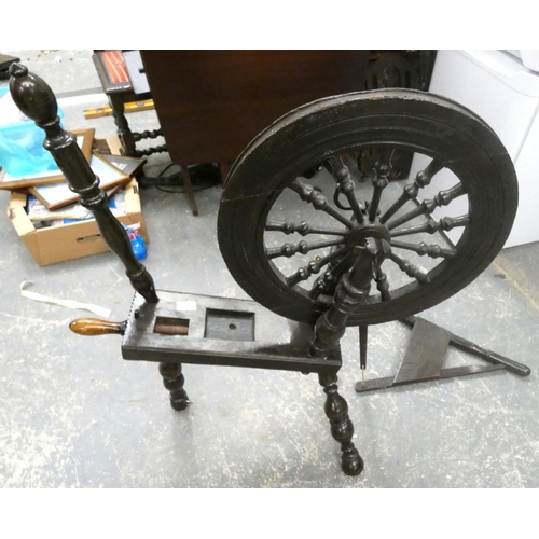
> Give the depth of the turned baluster spindle located at (77, 171) relative to the camera. Round it.
Approximately 4 ft.
> How far off is the cardboard box from whoever took this picture? Round it.
I'd say 6 ft.
